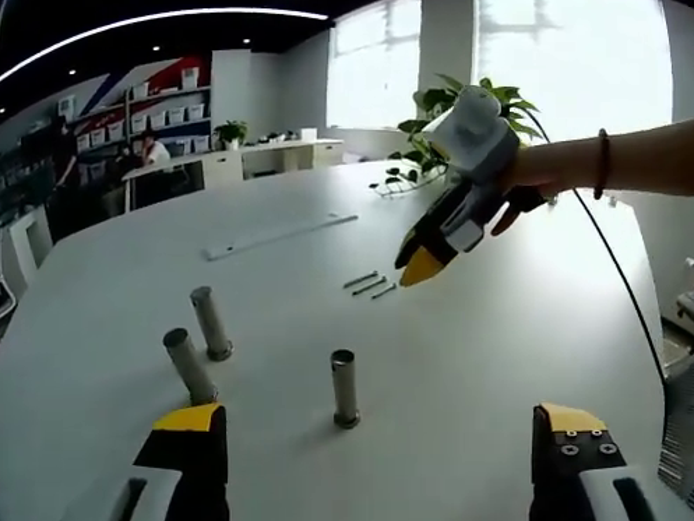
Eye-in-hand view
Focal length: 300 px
Question: Depth estimate for the small pin at (344,387), please. A rough figure will do.
Answer: 6 in from the camera.

Question: Does the spot at pixel (415,310) lie farther from the camera than the spot at pixel (360,383)? Write 1 for yes and 0 for no.
Answer: 1

Question: distance from camera to the spot at pixel (425,48)? A rough figure will do.
Answer: Looks like 96 in.

Question: What's the camera's distance to the spot at pixel (566,416)? A rough figure will do.
Answer: The depth is 3 in.

Question: How far from the camera would you say the spot at pixel (319,126) is? A rough figure will do.
Answer: About 173 in.

Question: Would the spot at pixel (348,496) be farther from the viewpoint than the spot at pixel (460,148)? Write 1 for yes and 0 for no.
Answer: 0

